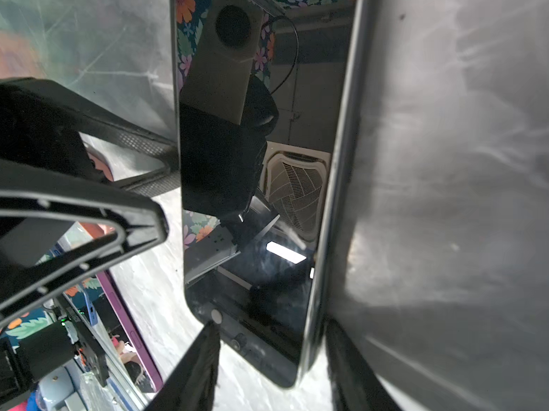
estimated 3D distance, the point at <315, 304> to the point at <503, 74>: 7.8 centimeters
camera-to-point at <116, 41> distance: 13.0 centimeters
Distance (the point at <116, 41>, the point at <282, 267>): 15.1 centimeters
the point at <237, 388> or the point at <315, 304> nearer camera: the point at <315, 304>
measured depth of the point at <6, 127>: 9.6 centimeters
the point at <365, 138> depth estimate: 7.1 centimeters
